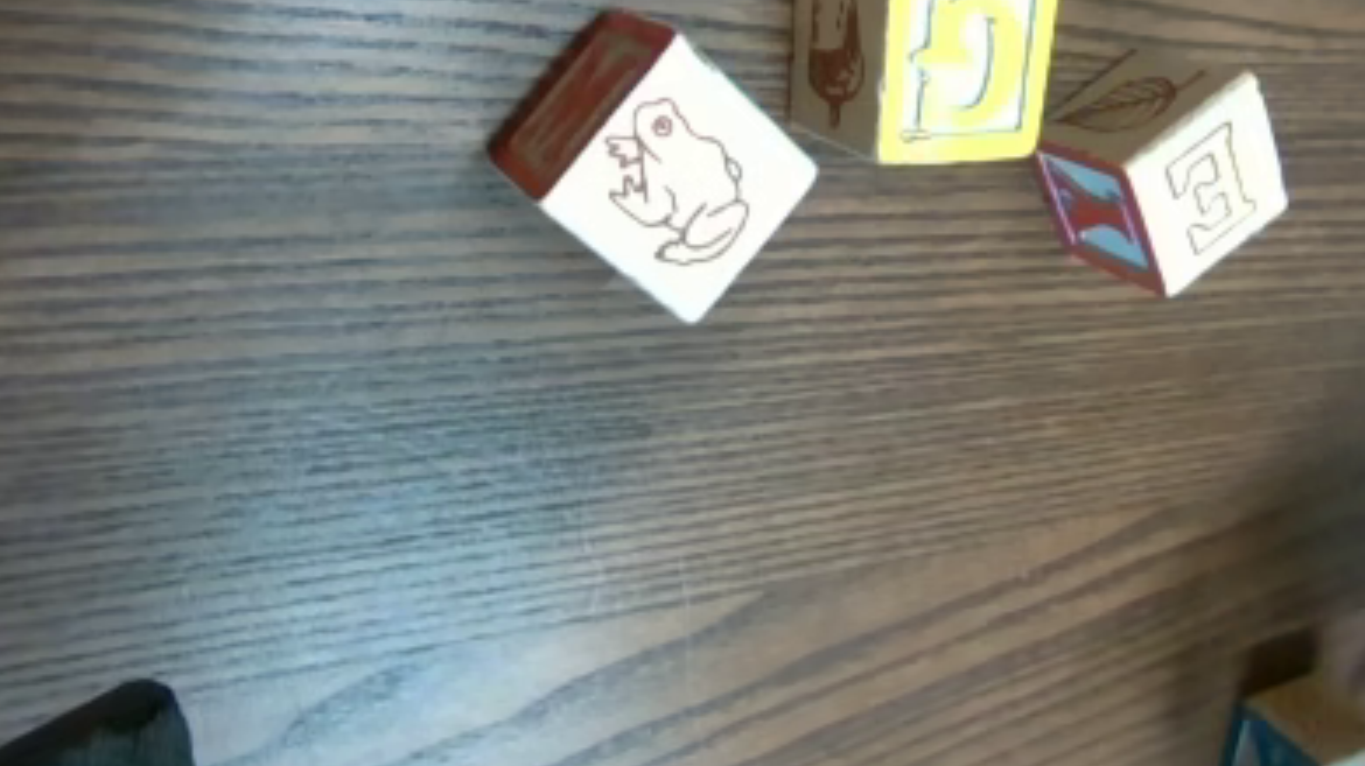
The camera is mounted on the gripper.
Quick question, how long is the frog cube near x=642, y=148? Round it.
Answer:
4 cm
